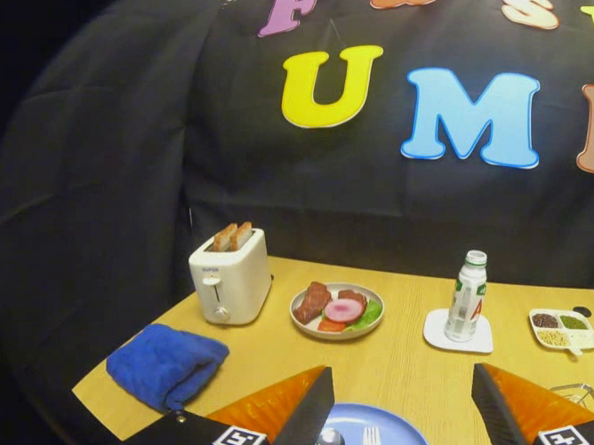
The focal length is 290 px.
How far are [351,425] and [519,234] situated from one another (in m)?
0.643

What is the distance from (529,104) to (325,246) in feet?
2.370

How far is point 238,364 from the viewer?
47.1cm

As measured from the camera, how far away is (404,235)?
0.736 metres

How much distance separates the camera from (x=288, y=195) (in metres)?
0.884

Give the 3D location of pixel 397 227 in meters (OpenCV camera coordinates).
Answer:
(0.265, 0.014, 0.739)

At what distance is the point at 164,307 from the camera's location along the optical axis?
106.7 centimetres

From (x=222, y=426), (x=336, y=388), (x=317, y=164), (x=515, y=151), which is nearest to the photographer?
(x=222, y=426)

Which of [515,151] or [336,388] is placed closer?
[336,388]

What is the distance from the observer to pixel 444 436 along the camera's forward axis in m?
0.248

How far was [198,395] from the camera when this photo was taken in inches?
15.32

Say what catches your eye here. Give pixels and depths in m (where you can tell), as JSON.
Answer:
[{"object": "white toaster", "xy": [228, 283], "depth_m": 0.571}, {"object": "small divided dish", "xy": [564, 329], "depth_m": 0.375}, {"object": "folded blue cloth", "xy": [167, 364]}, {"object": "bottle", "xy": [465, 297], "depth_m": 0.425}, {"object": "wire cutlery holder", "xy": [579, 396]}]

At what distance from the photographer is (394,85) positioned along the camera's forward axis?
0.652m

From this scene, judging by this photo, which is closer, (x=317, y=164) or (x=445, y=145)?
(x=445, y=145)

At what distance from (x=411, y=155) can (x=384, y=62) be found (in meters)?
0.313

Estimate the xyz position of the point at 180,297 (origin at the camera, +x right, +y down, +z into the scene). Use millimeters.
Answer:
(-522, 329, 1139)

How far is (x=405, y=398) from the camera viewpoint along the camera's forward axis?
34.1 cm

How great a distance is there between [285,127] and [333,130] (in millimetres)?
154
